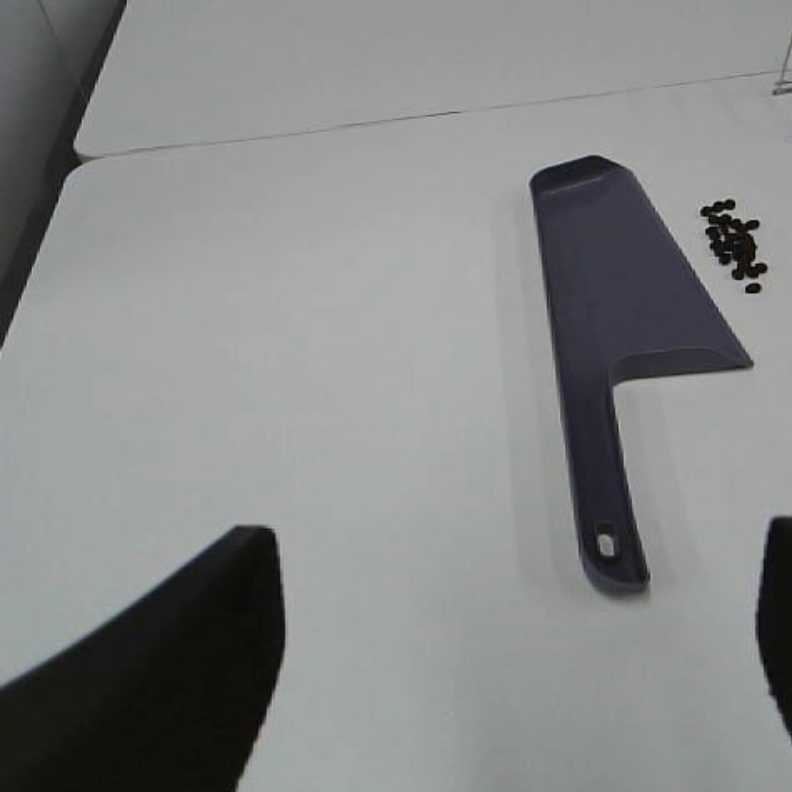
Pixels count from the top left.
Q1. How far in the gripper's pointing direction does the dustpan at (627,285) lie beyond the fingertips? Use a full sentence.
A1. The approach depth from the fingertips to the dustpan at (627,285) is about 15.1 in.

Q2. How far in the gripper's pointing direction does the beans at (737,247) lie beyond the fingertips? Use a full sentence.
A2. The approach depth from the fingertips to the beans at (737,247) is about 15.9 in.

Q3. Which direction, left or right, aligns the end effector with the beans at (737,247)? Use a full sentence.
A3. To center on the beans at (737,247), the arm must translate right.

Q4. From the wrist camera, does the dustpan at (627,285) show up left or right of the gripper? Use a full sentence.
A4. Horizontally, the dustpan at (627,285) is offset from the gripper to the right.

